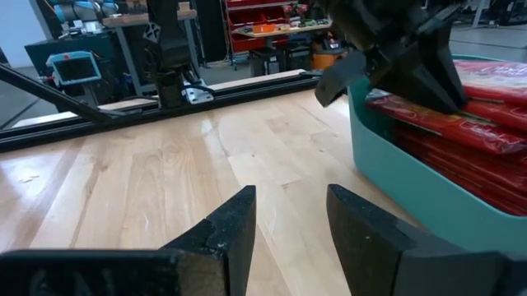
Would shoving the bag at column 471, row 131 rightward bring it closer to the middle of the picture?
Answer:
no
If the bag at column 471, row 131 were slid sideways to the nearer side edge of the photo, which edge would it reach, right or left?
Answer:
right
